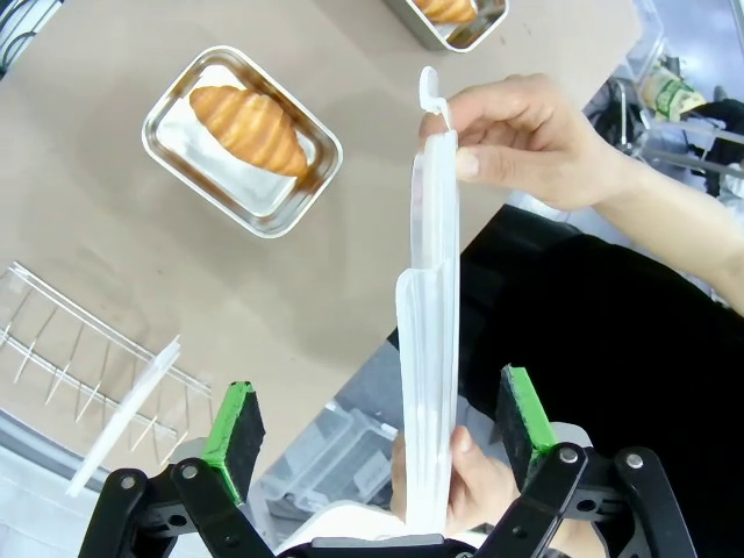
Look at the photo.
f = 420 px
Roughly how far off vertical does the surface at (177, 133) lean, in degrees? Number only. 88
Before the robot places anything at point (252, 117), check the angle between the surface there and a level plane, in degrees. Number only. 11
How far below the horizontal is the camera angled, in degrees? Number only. 57
